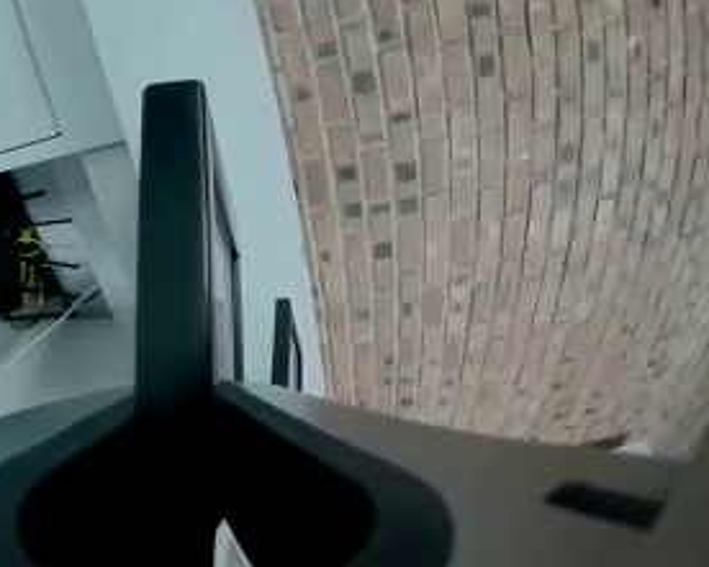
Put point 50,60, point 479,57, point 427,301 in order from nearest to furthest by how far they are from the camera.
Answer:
point 50,60
point 479,57
point 427,301

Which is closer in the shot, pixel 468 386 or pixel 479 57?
pixel 479 57

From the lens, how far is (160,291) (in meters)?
0.09

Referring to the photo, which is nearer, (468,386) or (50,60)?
(50,60)

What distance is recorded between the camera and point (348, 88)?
69.4 cm

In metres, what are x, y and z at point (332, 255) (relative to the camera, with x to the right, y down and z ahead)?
(-0.047, -0.063, 0.910)

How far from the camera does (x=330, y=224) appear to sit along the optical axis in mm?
862

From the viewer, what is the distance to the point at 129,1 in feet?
0.43

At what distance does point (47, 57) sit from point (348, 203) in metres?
0.71

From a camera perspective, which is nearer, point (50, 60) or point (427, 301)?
point (50, 60)

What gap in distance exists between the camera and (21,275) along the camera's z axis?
71.7cm

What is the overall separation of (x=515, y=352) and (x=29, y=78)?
123.5cm

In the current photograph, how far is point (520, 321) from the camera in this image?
109.9 cm

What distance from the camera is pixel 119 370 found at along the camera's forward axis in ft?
2.30

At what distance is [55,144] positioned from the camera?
18.0cm

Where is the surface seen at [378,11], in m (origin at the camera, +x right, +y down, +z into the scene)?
(0.079, -0.469, 0.619)

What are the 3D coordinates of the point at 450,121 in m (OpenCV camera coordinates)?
(0.202, -0.301, 0.761)

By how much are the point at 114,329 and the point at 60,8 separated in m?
0.83

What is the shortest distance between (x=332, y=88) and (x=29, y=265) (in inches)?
32.98

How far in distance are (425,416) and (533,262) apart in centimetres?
58.1

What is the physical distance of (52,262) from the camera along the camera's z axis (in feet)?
2.45

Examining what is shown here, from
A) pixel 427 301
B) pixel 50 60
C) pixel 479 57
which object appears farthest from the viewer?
pixel 427 301

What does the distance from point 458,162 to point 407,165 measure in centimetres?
10.7
